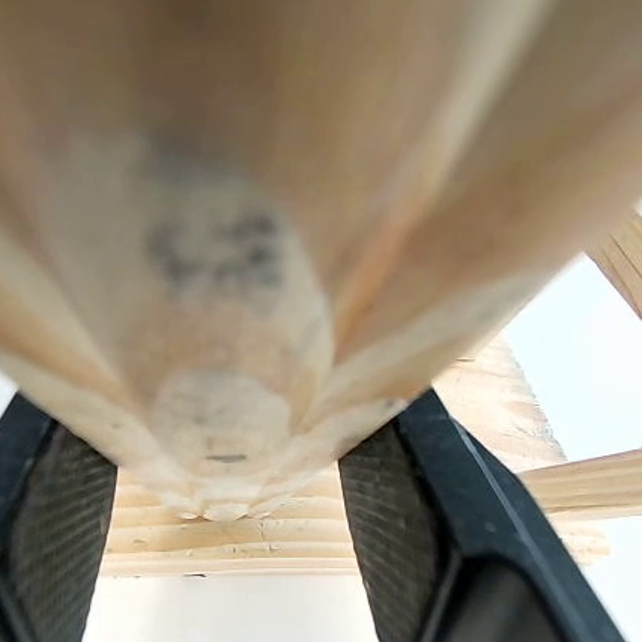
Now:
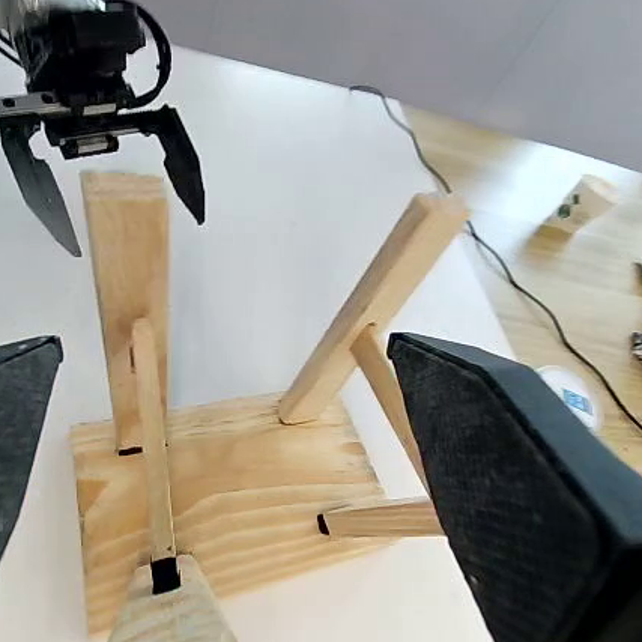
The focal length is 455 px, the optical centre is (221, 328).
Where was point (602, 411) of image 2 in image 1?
out of view
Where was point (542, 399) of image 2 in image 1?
on the gripper
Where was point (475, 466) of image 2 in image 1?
on the gripper
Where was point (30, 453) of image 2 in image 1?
on the gripper
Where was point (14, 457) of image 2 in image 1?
on the gripper
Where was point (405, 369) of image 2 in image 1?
on the gripper
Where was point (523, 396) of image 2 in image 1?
on the gripper
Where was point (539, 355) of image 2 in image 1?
out of view
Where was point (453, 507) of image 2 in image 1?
on the gripper
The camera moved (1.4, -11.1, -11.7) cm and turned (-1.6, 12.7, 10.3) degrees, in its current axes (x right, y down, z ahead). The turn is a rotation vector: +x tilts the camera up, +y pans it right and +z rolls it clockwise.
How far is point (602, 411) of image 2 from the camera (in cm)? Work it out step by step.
Same point in image 1: out of view, so can't triangulate
Depth by eye: about 60.0 cm
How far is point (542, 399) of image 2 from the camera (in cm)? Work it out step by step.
Same point in image 1: it moves with the camera, so can't triangulate
Depth by eye: about 6.5 cm
